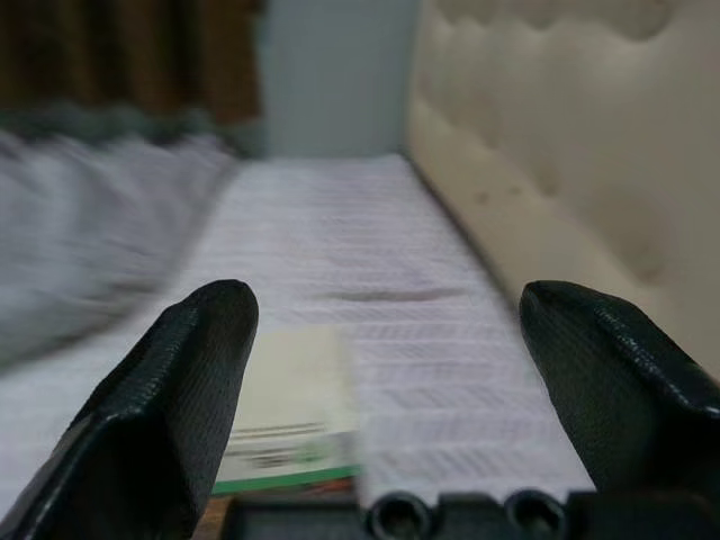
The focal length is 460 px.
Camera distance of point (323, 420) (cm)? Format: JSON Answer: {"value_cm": 40.6}
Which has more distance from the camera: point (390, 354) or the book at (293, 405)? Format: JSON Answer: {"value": "point (390, 354)"}
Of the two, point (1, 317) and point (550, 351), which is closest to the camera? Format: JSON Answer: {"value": "point (550, 351)"}
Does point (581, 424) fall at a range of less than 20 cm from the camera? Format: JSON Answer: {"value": true}
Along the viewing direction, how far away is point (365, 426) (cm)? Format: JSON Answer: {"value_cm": 40.1}
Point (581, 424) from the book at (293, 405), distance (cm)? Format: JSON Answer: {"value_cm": 36.8}
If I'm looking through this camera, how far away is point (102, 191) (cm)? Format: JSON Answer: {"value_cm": 80.5}
